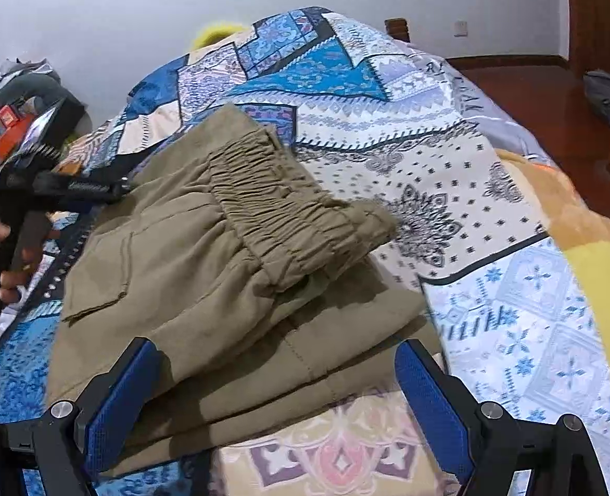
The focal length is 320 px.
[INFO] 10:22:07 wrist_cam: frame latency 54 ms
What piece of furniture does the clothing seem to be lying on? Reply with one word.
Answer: Bed
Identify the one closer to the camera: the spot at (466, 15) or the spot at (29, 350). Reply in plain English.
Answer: The spot at (29, 350) is closer.
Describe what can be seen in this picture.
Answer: A khaki garment with a gathered elastic waistband lies folded on a patchwork-style patterned cover in blue, white and other colours. Black gripper fingers with blue pads show at the bottom, and part of another black device with a hand on it is at the left edge. A pale wall and a reddish-brown floor are in the background.
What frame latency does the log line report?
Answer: 54 ms
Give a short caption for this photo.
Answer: Folded khaki garment on patterned bedding
